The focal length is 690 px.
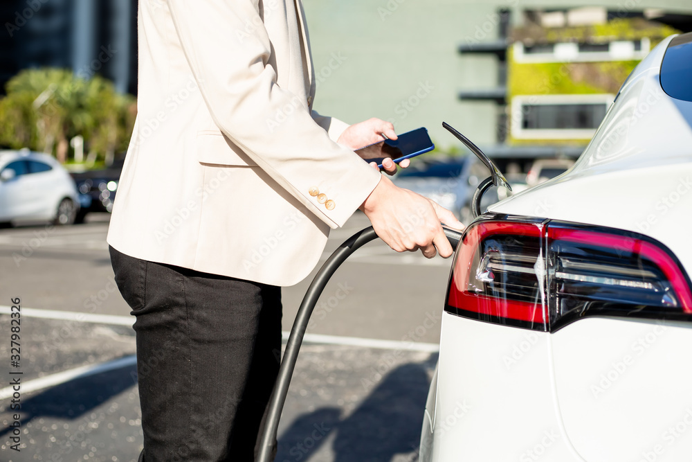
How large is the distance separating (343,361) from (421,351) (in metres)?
0.57

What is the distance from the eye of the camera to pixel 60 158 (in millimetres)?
49531

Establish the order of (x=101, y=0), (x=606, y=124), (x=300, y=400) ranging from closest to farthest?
(x=606, y=124) < (x=300, y=400) < (x=101, y=0)

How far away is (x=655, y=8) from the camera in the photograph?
4812cm

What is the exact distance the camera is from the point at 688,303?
109cm

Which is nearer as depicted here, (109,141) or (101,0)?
(109,141)

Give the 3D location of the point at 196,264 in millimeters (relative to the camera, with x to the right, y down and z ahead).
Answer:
(-323, 72, 1486)

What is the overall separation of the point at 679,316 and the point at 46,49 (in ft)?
284

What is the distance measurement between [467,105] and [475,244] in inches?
1923

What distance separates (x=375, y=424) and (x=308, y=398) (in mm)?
492

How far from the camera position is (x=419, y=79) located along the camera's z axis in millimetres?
48688

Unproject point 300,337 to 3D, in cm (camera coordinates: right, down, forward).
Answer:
(-11, 27, 172)

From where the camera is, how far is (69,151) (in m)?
54.8

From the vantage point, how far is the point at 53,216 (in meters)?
14.8

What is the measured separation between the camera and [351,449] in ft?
9.77

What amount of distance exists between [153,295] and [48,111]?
159 feet

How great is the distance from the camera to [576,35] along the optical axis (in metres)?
43.7

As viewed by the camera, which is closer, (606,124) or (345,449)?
(606,124)

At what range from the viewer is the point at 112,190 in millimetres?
17531

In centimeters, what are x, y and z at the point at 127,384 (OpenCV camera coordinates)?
(-119, 83, 375)

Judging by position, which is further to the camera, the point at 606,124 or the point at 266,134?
the point at 606,124

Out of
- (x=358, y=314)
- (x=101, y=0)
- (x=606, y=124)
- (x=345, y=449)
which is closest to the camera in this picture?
(x=606, y=124)

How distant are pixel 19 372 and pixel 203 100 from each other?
2.94 meters
